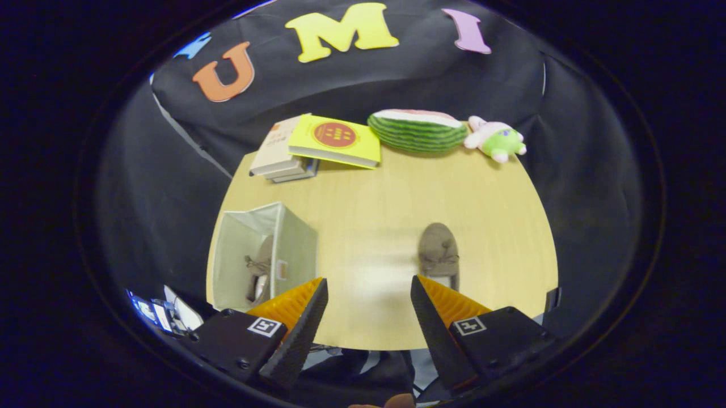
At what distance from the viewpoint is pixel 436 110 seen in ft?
2.024

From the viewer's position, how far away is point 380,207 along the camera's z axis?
47.5 cm

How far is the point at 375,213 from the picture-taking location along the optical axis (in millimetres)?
467

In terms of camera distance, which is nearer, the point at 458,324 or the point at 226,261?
the point at 458,324

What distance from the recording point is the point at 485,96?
1.675 ft

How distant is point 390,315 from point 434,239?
203 mm

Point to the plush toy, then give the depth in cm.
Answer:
(496, 140), 40.6 cm

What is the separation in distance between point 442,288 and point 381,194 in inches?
15.64

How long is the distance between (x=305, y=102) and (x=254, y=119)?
0.878 feet

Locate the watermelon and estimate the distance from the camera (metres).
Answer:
[417,130], 0.432 metres

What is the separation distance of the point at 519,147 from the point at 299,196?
2.307 ft

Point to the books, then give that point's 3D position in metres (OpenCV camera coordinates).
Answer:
[317, 148], at (-0.143, -0.197, 0.464)

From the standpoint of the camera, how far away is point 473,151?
52.5 cm

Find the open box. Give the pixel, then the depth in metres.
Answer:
(294, 241), 0.348 metres

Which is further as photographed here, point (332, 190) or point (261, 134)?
point (261, 134)

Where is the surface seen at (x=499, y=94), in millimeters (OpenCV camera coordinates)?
(549, -567, 478)

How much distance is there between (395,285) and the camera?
0.357 metres

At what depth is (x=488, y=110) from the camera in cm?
57.0

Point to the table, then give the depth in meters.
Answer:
(368,198), 0.497 meters

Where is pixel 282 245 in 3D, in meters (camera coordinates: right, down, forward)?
(-0.156, 0.070, 0.301)

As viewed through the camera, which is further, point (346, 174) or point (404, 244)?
point (346, 174)

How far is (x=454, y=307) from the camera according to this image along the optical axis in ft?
0.300
